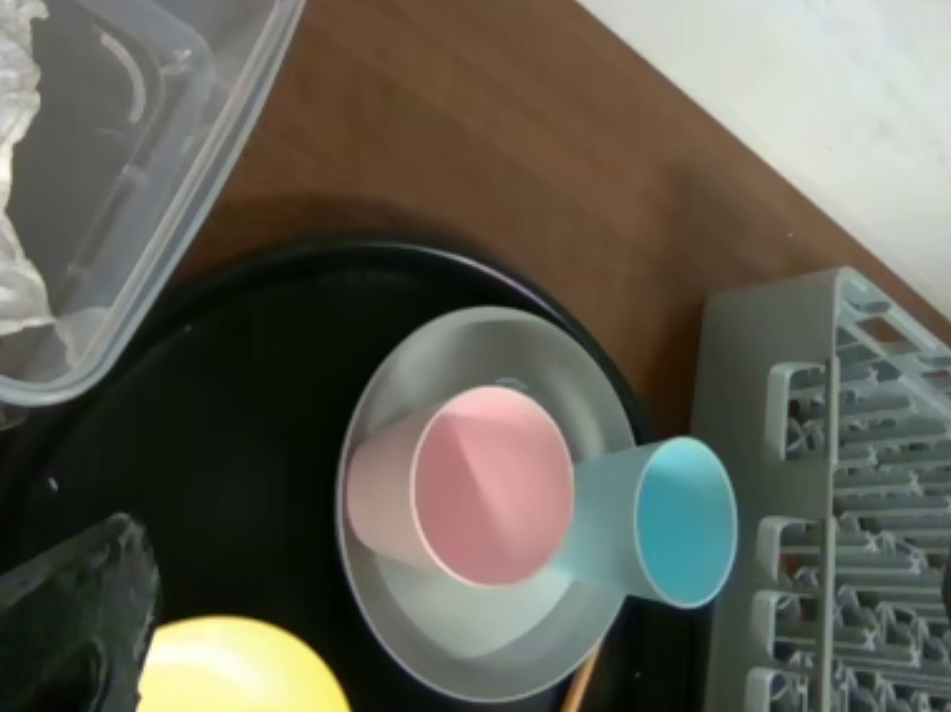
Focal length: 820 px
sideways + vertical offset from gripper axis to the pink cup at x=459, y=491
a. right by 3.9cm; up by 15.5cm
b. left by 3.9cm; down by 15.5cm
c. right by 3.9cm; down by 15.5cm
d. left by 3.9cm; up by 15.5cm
b

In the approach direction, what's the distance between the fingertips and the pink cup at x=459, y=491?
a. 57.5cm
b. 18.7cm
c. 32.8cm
b

